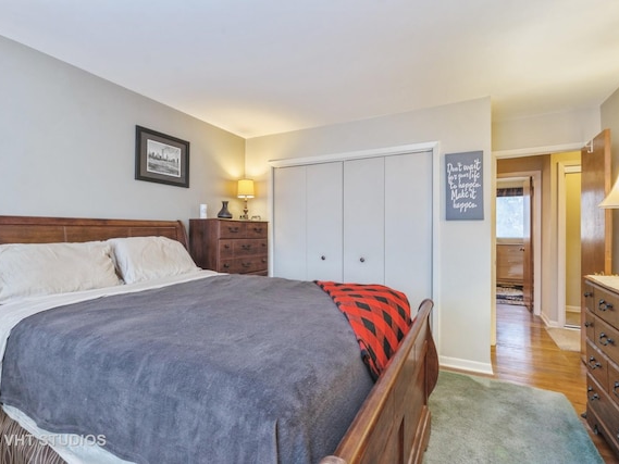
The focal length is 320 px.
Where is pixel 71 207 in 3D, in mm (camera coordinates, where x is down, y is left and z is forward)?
(-183, 1746, 2290)

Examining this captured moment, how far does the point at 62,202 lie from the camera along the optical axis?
2.24 meters

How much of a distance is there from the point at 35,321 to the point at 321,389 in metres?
1.29

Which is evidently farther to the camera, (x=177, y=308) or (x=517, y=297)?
(x=517, y=297)

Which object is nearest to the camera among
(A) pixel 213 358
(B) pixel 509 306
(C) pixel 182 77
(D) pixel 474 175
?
(A) pixel 213 358

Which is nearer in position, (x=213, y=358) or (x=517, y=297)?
(x=213, y=358)

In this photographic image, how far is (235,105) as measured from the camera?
3.06m

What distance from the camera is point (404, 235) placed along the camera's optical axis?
326 cm

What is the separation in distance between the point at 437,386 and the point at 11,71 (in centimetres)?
376

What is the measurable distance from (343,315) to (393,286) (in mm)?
2009

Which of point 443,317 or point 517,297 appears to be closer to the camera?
point 443,317

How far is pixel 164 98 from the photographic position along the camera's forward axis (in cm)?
287

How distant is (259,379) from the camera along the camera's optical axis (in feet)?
2.65

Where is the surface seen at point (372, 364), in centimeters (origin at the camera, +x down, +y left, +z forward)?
(47, -22, 115)

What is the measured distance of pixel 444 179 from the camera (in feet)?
10.1

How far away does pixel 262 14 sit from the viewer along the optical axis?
1770 millimetres

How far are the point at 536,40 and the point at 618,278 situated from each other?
4.97ft

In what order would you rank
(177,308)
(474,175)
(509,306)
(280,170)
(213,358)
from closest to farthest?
(213,358)
(177,308)
(474,175)
(280,170)
(509,306)

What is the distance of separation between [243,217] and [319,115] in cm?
152

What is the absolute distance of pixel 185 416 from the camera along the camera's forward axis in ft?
2.70

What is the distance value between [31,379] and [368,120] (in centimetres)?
332

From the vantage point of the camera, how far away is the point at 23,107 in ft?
6.71

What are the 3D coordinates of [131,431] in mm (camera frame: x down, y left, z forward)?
(577, 515, 908)
